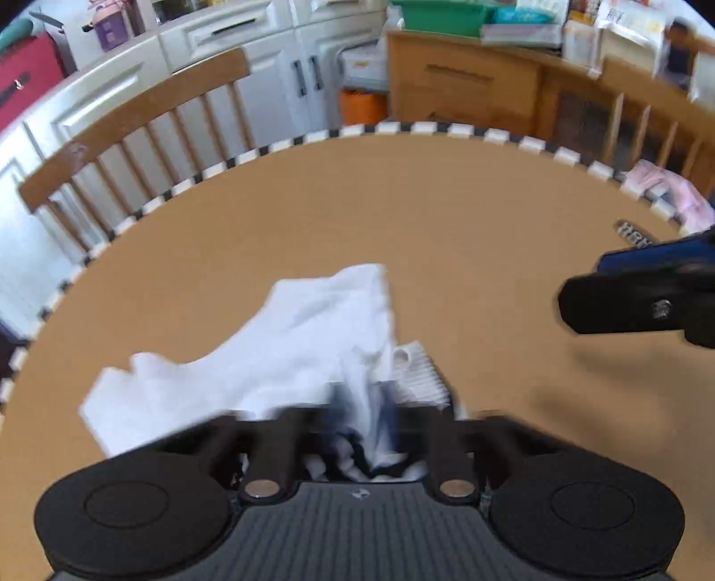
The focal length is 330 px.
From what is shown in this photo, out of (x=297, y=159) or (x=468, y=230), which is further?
(x=297, y=159)

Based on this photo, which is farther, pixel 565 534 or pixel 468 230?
pixel 468 230

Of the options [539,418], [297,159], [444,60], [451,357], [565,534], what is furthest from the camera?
[444,60]

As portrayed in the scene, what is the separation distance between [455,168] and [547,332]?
215 mm

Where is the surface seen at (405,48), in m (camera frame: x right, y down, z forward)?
(0.112, -0.627, 0.628)

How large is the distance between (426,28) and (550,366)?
30.65 inches

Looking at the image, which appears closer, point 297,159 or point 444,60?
point 297,159

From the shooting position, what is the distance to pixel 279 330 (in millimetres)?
224

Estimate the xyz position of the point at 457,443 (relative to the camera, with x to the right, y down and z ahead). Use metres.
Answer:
(0.024, 0.035, 0.075)

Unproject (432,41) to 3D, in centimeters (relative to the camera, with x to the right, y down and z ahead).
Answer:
(16.6, -59.9, 56.8)

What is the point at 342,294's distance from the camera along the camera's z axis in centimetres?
23.3

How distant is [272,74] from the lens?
0.840 m

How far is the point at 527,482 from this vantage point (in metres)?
0.055

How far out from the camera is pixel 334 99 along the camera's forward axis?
1.040 m

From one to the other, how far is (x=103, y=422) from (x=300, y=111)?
1104 mm

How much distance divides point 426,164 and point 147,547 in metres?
0.384

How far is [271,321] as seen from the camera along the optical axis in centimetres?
23.0

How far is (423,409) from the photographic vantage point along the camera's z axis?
9.9cm

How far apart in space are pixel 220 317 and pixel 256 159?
0.249m

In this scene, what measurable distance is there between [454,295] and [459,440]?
0.561ft

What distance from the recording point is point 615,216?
0.278 m

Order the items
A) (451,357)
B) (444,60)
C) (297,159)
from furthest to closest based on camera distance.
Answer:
(444,60) → (297,159) → (451,357)

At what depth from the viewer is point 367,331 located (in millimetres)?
214
